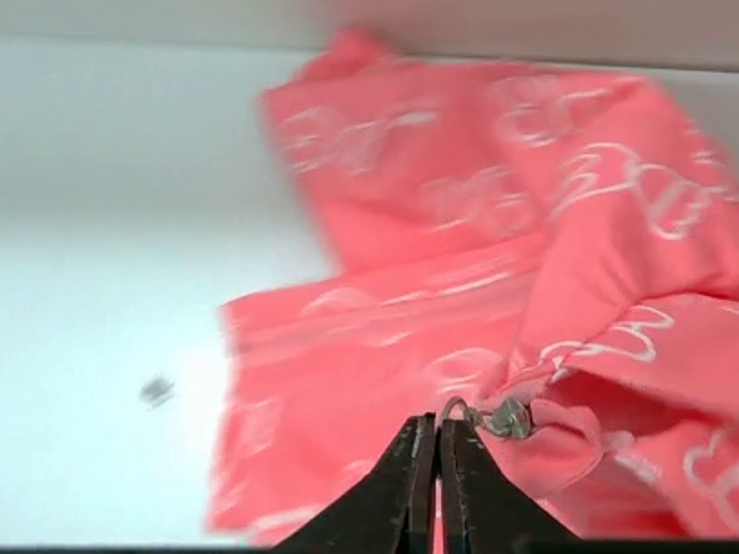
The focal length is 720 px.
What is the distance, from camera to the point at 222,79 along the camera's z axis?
536mm

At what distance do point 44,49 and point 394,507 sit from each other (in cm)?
59.2

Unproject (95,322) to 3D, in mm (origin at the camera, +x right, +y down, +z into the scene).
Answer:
(-179, 31, 486)

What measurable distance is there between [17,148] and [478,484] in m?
0.546

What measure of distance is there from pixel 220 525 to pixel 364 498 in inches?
13.04

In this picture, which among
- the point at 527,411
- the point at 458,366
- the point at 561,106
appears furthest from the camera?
the point at 561,106

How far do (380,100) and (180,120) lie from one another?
0.148 m

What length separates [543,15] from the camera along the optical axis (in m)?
0.440

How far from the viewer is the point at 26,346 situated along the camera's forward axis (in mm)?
492

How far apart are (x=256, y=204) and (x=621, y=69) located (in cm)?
25.7

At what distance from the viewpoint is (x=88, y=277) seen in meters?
0.500

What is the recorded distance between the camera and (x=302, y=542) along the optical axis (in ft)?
0.270

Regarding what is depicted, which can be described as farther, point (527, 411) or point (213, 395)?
point (213, 395)

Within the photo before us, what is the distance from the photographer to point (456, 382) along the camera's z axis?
1.293 feet

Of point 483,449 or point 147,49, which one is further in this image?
point 147,49

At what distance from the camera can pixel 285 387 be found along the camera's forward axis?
42.5 centimetres

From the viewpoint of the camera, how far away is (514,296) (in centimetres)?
42.5

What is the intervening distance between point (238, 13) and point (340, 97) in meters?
0.089

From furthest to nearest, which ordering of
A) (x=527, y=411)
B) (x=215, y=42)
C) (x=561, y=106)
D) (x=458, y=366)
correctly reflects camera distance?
(x=215, y=42) > (x=561, y=106) > (x=458, y=366) > (x=527, y=411)

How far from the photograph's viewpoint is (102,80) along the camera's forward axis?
562 millimetres

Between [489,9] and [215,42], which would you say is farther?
[215,42]

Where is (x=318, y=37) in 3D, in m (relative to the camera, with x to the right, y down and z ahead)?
(-0.033, -0.163, 0.507)

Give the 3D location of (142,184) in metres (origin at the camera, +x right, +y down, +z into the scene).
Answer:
(-0.156, -0.063, 0.517)
